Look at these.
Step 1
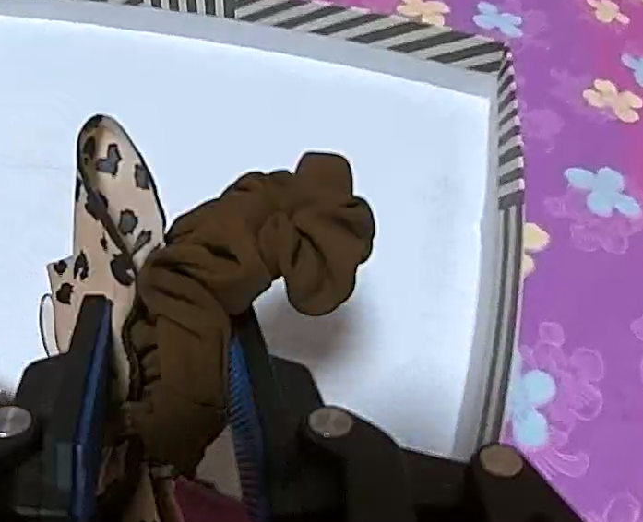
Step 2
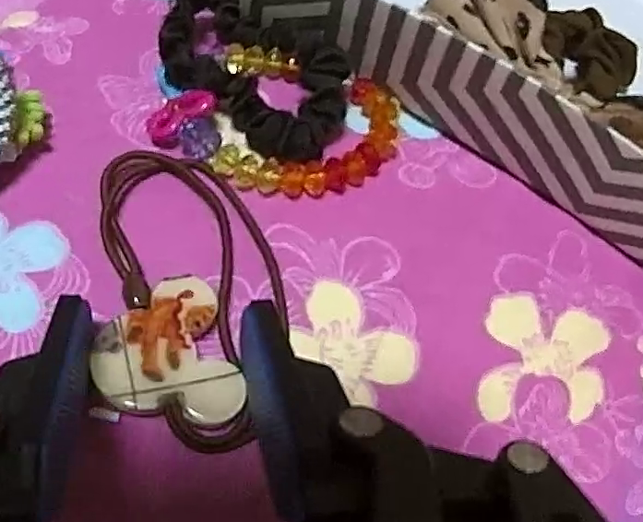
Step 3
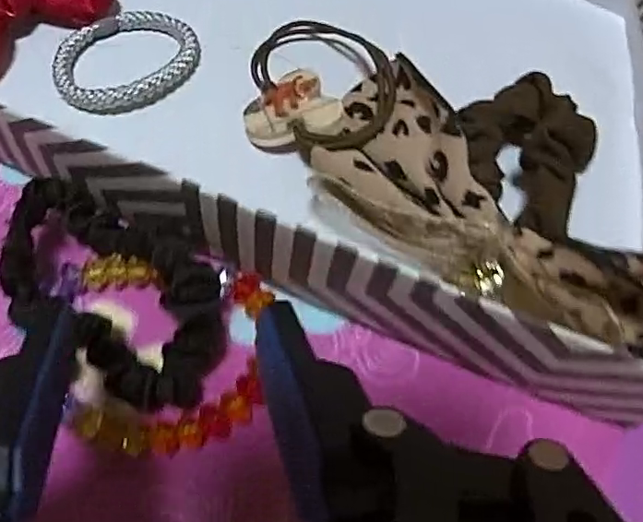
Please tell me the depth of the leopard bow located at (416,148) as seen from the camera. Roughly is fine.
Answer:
6 in
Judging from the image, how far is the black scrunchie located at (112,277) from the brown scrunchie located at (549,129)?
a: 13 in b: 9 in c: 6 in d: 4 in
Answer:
c: 6 in
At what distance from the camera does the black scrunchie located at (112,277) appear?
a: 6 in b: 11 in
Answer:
a: 6 in
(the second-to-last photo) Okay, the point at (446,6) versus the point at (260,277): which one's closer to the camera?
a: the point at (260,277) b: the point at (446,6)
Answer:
a: the point at (260,277)
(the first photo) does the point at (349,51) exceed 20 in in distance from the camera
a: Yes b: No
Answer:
b: No
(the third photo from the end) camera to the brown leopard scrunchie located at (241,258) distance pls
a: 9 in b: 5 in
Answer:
b: 5 in
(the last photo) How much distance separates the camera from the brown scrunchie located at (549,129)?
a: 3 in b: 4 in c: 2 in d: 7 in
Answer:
d: 7 in
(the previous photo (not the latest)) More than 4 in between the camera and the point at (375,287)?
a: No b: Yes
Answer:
b: Yes
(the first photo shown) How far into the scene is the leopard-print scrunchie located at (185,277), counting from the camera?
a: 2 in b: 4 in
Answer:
b: 4 in
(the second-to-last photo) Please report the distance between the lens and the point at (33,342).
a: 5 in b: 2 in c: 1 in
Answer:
a: 5 in
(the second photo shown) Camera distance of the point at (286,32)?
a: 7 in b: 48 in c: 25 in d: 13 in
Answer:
a: 7 in
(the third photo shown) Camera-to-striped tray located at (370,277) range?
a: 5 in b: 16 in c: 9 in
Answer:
a: 5 in
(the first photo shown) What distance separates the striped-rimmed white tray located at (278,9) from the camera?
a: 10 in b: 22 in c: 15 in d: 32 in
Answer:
a: 10 in
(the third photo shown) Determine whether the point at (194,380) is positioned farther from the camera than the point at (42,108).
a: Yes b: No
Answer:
b: No
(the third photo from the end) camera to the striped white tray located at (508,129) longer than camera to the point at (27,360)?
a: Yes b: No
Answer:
a: Yes
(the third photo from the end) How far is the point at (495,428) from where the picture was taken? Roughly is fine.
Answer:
6 in
